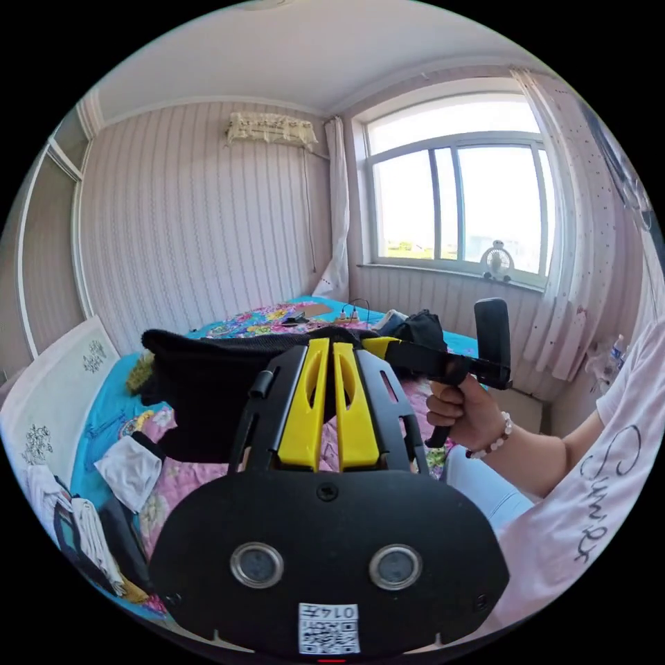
### Find the depth of the spot at (442,219). (in cm)
193

### For the log: distance between the spot at (316,165) and the spot at (485,280) in cm?
286

### How far apart are the spot at (232,321) and the spot at (298,256) in real space, point to point in cm?
138

### How far is the spot at (298,256) from me, looking through this camera in cm?
275

### Tell me how far into the scene the spot at (232,321) sits, measured from the camera. (in cm)
210

